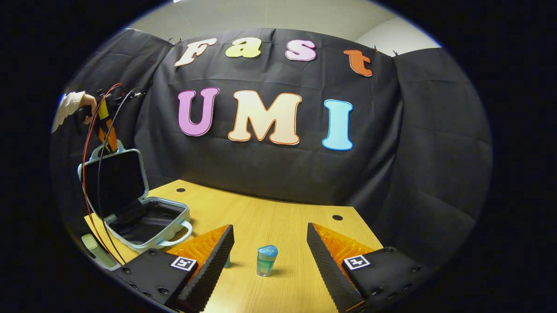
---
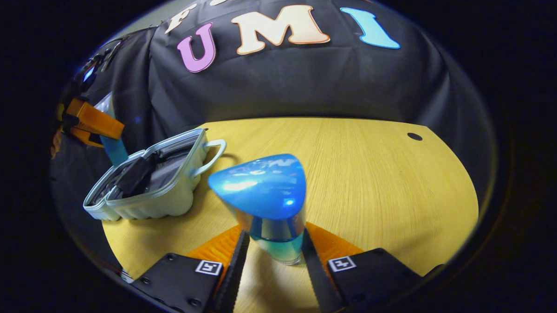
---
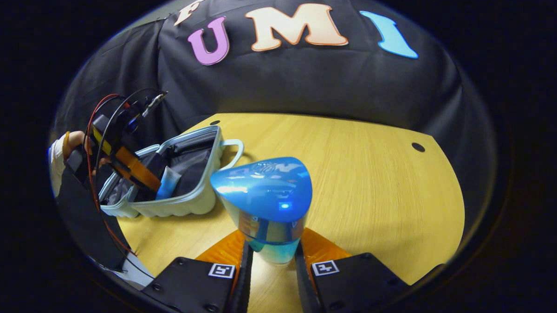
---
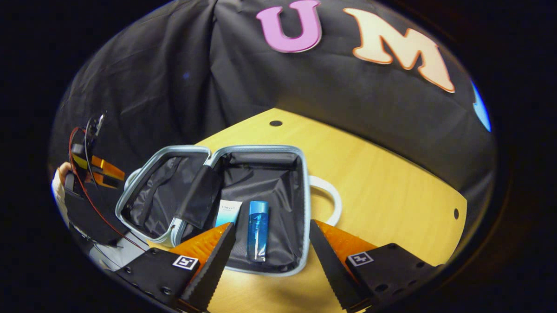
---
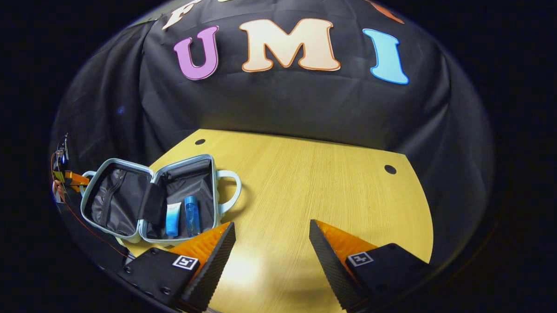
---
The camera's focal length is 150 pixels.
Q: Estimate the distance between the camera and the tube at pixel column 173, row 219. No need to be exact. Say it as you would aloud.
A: twenty-nine centimetres
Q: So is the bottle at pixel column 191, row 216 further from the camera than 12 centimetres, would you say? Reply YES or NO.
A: YES
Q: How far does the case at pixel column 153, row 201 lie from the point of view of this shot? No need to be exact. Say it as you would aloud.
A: thirty centimetres
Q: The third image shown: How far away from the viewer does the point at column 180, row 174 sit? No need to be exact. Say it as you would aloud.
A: thirty-five centimetres
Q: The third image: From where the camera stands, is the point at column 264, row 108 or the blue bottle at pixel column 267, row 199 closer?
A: the blue bottle at pixel column 267, row 199
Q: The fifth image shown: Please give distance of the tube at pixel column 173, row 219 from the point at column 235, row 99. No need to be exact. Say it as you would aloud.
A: fifty-seven centimetres
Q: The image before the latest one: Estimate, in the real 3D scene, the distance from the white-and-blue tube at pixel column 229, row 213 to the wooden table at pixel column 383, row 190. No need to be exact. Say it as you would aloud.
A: forty centimetres
